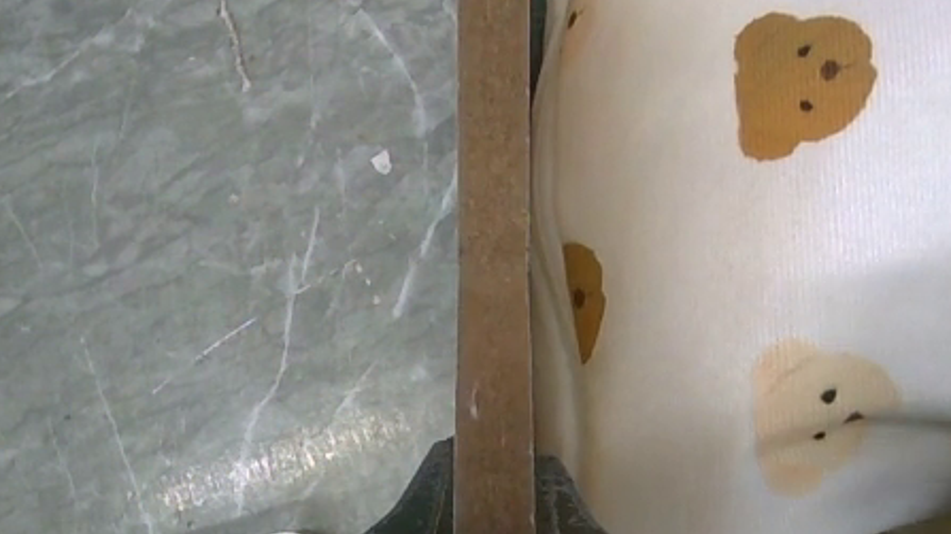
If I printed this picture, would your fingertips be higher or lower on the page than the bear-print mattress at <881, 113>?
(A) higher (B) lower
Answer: B
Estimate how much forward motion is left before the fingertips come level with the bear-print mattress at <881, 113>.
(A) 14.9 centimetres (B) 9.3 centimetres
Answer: B
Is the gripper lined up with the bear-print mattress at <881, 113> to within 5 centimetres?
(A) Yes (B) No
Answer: B
